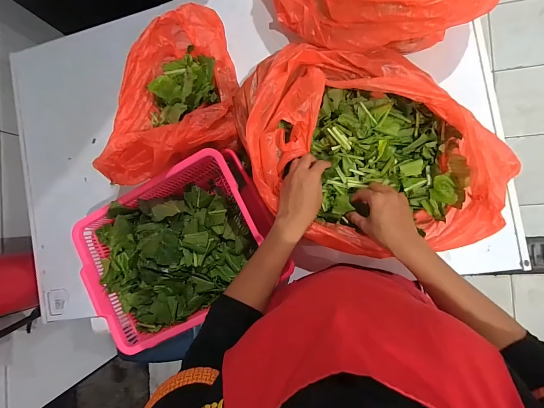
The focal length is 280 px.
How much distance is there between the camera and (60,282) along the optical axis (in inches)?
27.70

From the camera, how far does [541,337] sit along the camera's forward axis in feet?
4.054

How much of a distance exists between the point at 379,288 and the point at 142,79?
1.790 ft

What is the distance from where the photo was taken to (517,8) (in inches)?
50.45

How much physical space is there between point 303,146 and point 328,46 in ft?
0.596

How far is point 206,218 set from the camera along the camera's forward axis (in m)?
0.557

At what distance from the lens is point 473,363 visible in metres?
0.209

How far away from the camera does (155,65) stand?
0.563m

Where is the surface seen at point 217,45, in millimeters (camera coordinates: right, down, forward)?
(-104, -305, 541)

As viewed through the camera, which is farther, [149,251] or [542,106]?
[542,106]

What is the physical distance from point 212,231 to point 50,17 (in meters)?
0.770

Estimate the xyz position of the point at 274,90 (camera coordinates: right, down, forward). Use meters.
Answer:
(0.004, -0.178, 0.442)

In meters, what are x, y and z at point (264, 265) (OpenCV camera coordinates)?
(-0.011, 0.091, 0.412)

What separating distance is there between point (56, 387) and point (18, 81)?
0.910 m

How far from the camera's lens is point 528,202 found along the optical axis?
130.0 cm

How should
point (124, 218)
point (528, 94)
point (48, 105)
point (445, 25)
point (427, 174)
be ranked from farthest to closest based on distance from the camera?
point (528, 94)
point (48, 105)
point (124, 218)
point (427, 174)
point (445, 25)

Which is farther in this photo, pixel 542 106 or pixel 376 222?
pixel 542 106

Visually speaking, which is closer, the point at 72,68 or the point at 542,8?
the point at 72,68

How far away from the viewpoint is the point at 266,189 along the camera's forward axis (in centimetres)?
47.1

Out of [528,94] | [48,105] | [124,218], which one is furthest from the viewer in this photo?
[528,94]

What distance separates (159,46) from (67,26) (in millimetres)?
468

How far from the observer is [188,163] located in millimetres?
516

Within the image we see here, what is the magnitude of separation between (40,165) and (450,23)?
934mm
